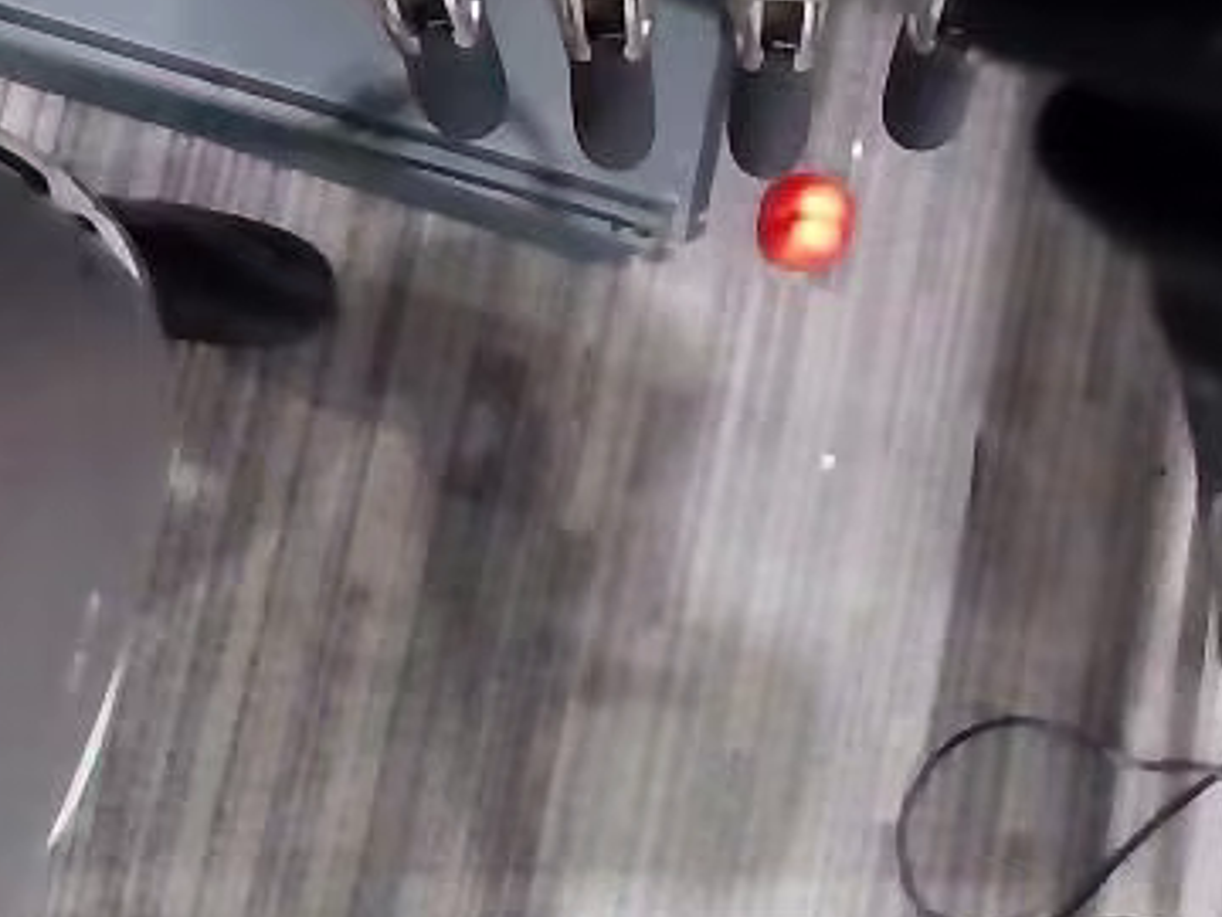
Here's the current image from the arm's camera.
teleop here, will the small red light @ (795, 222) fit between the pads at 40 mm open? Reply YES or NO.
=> NO
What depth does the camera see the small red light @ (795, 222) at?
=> 61.9 cm
